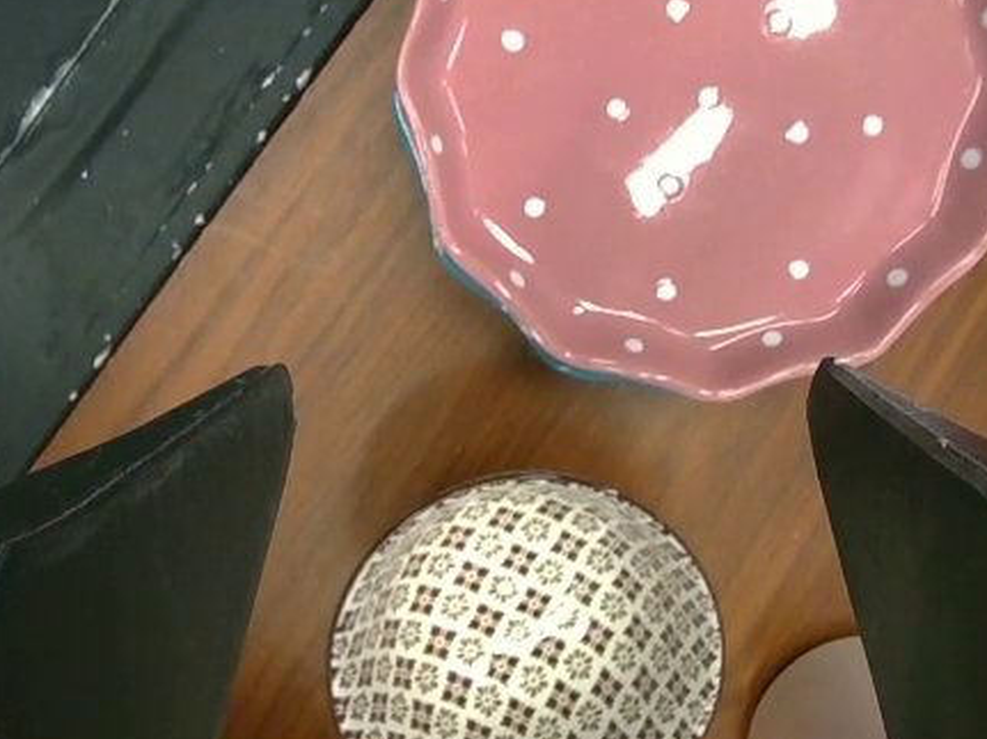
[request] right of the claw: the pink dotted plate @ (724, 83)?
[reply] yes
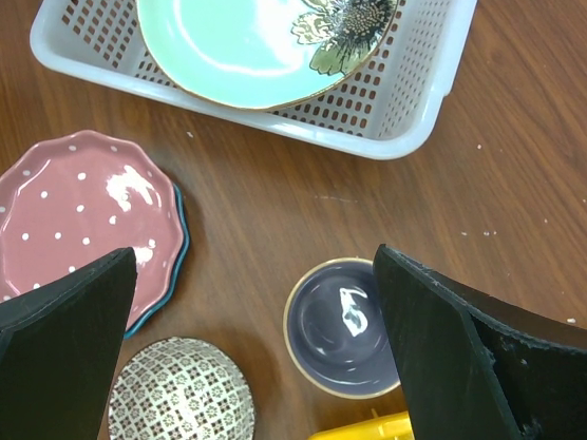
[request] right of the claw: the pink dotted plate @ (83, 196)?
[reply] no
